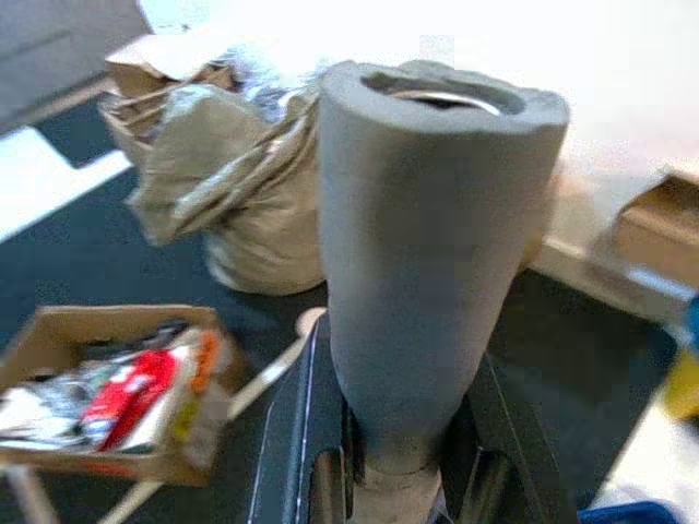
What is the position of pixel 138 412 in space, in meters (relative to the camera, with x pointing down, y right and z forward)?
(0.282, -0.386, 0.820)

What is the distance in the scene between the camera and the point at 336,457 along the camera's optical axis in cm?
6.1

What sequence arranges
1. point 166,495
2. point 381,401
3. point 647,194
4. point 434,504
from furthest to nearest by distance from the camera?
point 166,495 > point 647,194 > point 434,504 > point 381,401

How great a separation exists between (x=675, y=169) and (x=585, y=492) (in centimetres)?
54.2

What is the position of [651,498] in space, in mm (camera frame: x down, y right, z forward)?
(385, 489, 719)

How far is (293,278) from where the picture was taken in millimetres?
1040

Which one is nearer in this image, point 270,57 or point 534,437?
point 534,437

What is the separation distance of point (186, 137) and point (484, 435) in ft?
3.19

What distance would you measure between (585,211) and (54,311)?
1171 millimetres

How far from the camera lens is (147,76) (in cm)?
119.5

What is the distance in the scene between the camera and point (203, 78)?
1150 mm

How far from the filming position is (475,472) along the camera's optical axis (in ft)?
0.22

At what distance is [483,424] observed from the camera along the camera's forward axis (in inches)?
2.60

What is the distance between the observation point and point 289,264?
1.01 metres

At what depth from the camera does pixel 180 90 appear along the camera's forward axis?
1000 mm

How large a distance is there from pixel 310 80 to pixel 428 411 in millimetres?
973

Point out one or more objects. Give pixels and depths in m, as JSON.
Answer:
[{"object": "grey foam grip", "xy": [430, 251], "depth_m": 0.054}]

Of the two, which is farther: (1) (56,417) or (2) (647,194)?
(1) (56,417)
